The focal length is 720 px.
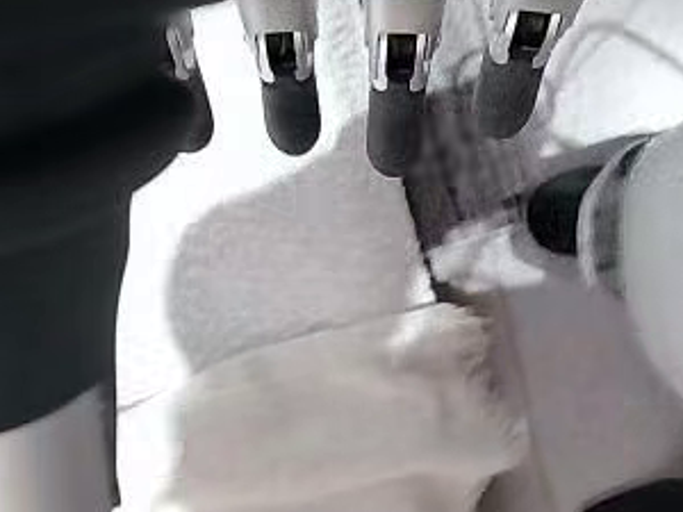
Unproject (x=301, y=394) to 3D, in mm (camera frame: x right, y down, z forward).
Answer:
(-23, 80, 407)

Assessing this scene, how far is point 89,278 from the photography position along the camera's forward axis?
0.257ft

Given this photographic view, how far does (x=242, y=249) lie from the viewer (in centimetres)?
39.8

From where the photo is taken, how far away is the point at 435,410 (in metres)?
0.452

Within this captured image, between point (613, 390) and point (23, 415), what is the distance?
0.620 metres

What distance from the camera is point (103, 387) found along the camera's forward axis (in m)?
0.087

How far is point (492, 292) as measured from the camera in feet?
1.963

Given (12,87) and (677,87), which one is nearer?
(12,87)

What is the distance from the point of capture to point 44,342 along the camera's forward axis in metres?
0.076

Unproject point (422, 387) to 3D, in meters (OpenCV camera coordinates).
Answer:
(0.051, 0.084, 0.449)

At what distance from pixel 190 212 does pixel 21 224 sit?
32.3cm

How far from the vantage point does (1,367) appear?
0.242 feet

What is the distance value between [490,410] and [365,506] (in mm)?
122

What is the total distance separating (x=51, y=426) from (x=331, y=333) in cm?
34.2

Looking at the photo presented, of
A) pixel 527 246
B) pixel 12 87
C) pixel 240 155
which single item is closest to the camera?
pixel 12 87

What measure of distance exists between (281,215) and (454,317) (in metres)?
0.149

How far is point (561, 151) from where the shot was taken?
1.983ft

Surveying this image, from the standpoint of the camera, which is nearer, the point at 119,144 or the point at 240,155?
the point at 119,144

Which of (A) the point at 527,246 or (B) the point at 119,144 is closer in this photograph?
(B) the point at 119,144

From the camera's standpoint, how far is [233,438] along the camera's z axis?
389 millimetres

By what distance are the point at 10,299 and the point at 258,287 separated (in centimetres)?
33.2

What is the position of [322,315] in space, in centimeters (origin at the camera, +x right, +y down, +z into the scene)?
(-1.2, 3.5, 41.9)

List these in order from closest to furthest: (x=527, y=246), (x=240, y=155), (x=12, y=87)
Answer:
(x=12, y=87) → (x=240, y=155) → (x=527, y=246)
